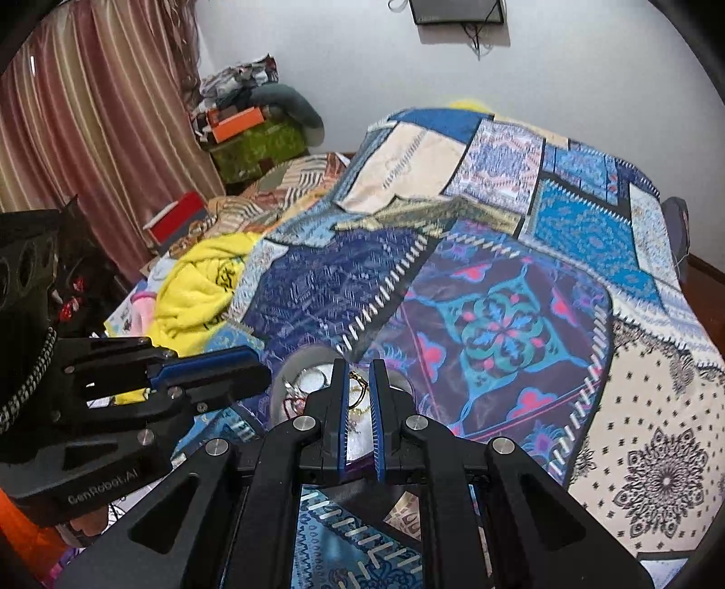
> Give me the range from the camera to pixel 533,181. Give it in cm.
approx. 42.6 cm
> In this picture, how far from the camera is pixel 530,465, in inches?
approx. 2.1 in
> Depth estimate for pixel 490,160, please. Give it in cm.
approx. 48.4 cm
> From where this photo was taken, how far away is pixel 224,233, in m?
approx. 0.753 m
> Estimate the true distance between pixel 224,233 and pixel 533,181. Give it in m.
approx. 0.801 m
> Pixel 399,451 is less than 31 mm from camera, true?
no
